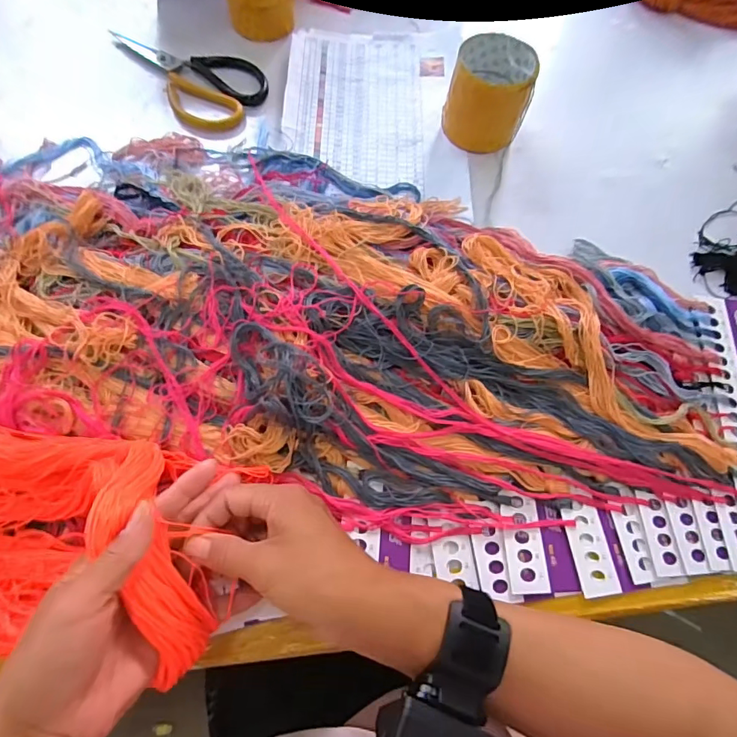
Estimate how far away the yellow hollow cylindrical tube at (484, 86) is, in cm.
50.2
